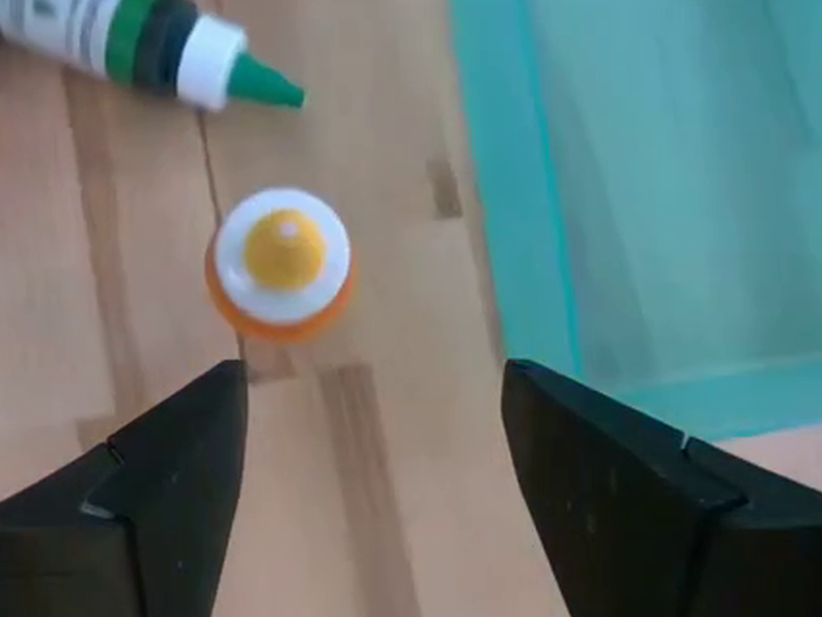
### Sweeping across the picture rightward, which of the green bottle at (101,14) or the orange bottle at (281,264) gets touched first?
the green bottle

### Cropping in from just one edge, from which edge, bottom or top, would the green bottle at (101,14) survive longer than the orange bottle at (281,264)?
bottom

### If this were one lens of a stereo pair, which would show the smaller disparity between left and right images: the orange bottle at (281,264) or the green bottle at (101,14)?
the green bottle

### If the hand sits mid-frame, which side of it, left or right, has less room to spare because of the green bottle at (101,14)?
left

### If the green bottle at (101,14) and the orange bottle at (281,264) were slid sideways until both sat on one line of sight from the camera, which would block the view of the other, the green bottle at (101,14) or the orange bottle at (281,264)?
the orange bottle

